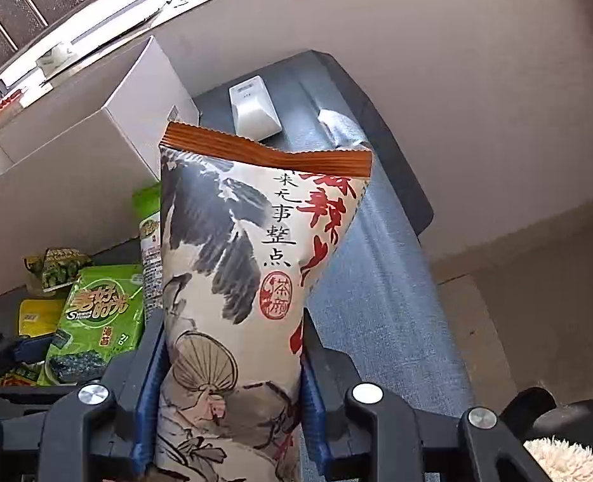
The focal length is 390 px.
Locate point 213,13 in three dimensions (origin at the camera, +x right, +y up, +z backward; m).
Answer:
(-0.099, 0.298, -0.442)

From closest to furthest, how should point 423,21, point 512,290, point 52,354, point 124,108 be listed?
1. point 52,354
2. point 124,108
3. point 423,21
4. point 512,290

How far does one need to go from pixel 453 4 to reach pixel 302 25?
231 mm

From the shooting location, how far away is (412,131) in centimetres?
60.5

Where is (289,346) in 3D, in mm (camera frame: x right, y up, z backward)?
(-1, -25, -92)

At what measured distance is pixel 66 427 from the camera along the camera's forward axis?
6.0 cm

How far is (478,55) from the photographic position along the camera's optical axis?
1.697 feet

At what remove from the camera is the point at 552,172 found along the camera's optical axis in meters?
0.70

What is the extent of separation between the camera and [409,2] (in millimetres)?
456

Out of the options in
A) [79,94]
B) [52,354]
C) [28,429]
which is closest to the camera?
[28,429]

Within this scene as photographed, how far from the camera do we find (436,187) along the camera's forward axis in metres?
0.70

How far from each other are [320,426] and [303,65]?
18.24 inches

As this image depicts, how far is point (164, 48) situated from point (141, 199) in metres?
0.29

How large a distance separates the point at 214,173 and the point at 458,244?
32.04 inches

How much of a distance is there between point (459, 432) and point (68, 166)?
1.005ft

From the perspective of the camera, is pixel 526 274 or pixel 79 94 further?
pixel 526 274

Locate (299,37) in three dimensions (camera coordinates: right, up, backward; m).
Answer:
(0.014, 0.275, -0.481)

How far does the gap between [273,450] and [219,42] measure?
509mm

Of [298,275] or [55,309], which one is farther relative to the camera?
[55,309]

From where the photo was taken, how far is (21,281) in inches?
13.50

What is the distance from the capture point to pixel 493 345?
77.7cm

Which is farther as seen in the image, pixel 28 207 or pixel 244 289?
pixel 28 207

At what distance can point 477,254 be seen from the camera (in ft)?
2.81
